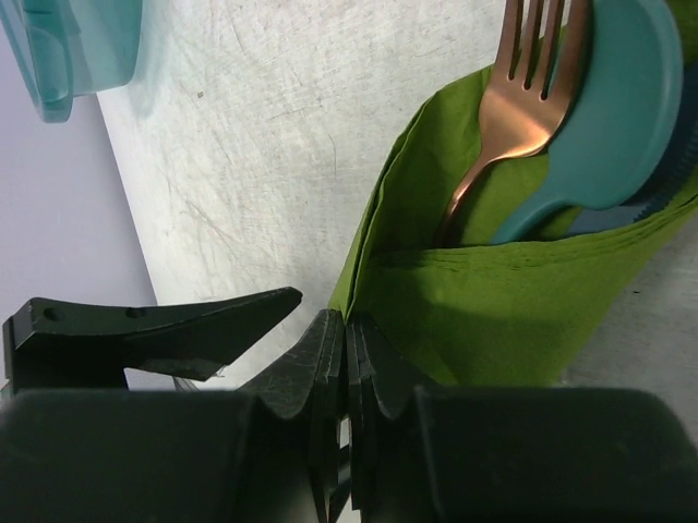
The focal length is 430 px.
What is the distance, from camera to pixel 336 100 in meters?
0.182

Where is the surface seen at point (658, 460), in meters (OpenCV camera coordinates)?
(0.022, 0.014, 0.030)

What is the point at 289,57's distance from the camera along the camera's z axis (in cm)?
20.1

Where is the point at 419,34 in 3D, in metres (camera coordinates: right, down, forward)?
(0.024, -0.074, 0.139)

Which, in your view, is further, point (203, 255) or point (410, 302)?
point (203, 255)

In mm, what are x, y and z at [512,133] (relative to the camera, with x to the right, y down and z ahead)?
(45, -34, 116)

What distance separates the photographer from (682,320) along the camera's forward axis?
102 millimetres

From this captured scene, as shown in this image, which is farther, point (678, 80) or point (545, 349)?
point (545, 349)

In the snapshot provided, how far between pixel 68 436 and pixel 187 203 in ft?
1.290

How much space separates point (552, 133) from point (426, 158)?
0.040 metres

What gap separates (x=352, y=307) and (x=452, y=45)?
8.6 centimetres

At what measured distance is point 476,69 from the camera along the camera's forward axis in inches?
4.97

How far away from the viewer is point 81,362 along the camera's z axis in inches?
7.17

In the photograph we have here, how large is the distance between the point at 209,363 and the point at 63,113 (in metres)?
0.284

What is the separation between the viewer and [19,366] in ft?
0.523

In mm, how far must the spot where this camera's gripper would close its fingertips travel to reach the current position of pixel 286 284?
129

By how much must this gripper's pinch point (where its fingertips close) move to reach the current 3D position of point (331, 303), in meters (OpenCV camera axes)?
(-0.003, -0.003, 0.003)

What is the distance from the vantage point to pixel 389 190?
5.42 inches

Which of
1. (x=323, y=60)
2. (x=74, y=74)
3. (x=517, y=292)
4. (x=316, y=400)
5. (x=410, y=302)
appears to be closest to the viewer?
(x=316, y=400)

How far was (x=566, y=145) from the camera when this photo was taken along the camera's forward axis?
10.5cm

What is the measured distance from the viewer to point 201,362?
22.4 centimetres

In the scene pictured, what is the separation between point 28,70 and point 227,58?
30.1 centimetres

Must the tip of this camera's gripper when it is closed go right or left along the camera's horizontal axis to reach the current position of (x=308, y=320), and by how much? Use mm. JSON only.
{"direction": "left", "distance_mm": 21}

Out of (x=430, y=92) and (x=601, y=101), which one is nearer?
(x=601, y=101)

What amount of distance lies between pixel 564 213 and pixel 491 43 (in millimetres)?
52

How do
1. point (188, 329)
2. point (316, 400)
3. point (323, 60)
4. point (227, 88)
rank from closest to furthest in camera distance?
point (316, 400) → point (323, 60) → point (188, 329) → point (227, 88)

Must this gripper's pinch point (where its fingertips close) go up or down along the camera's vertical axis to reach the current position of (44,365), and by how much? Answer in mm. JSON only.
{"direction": "down", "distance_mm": 23}
